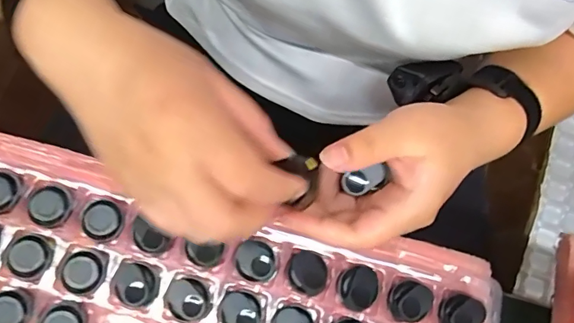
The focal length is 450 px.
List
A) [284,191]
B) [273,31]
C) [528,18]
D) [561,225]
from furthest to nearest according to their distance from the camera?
[561,225]
[273,31]
[528,18]
[284,191]

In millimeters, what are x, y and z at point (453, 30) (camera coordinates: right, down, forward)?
(110, -87, 301)

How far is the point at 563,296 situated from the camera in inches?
13.79

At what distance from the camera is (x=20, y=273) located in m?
0.302

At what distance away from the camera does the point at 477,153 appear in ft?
0.934

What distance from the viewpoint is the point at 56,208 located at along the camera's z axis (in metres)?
0.311

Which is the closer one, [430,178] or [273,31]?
[430,178]

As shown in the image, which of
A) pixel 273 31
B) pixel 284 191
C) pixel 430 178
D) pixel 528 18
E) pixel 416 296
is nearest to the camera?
pixel 284 191

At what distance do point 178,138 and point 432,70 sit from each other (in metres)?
0.217

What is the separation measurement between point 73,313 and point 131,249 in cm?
5.4

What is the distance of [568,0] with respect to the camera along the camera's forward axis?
0.258 m

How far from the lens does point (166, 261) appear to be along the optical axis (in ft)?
1.037

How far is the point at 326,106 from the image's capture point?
409 mm

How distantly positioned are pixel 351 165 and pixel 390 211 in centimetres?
3.3

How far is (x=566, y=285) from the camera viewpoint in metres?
0.353

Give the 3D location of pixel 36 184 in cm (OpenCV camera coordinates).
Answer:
(-17.6, 1.6, 31.6)

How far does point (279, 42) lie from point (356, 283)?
0.714 ft

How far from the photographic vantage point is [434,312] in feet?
1.057

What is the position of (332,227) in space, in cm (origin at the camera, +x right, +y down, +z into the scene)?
(2.5, 3.7, 25.1)

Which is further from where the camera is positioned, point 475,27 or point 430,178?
point 475,27

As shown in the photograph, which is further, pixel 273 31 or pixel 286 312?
pixel 273 31

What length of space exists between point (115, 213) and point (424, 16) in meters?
0.249
